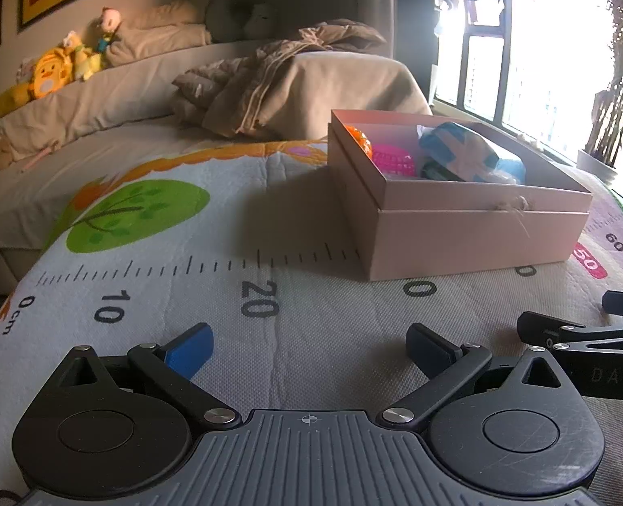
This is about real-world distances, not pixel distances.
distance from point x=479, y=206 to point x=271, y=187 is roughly 20 cm
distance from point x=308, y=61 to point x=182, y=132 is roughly 42 cm
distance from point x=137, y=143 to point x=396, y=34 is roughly 92 cm
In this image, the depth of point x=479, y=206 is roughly 16 cm.
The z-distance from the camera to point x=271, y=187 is 30 cm.
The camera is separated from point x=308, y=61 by 53 cm.
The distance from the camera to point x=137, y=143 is 71 cm.
